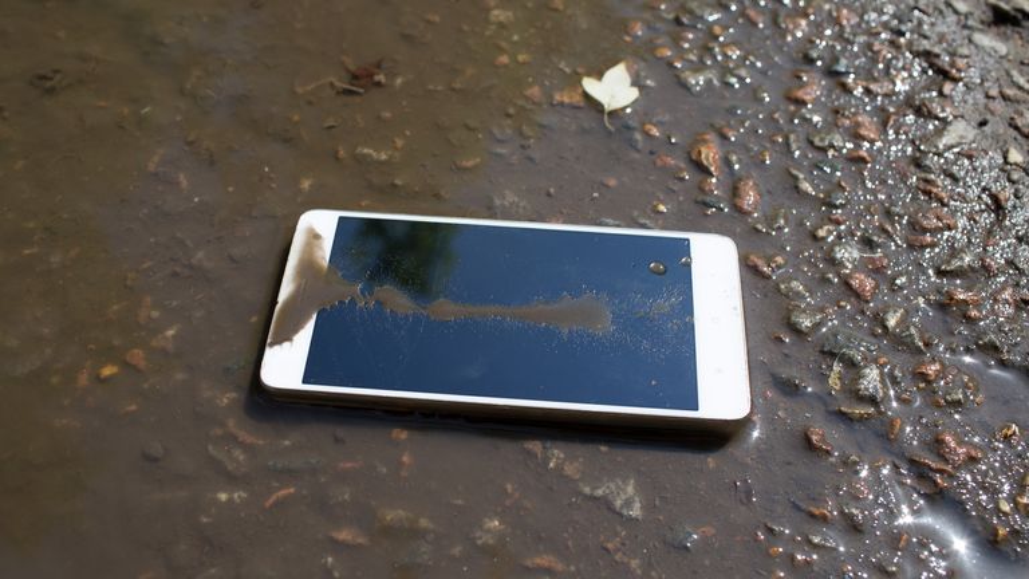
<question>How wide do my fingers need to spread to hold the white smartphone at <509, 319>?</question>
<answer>6 centimeters</answer>
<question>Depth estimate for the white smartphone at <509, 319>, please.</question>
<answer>42 centimeters</answer>
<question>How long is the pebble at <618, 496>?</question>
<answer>2 centimeters</answer>
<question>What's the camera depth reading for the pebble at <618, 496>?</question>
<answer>41 centimeters</answer>
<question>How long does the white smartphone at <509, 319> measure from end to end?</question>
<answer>14 centimeters</answer>
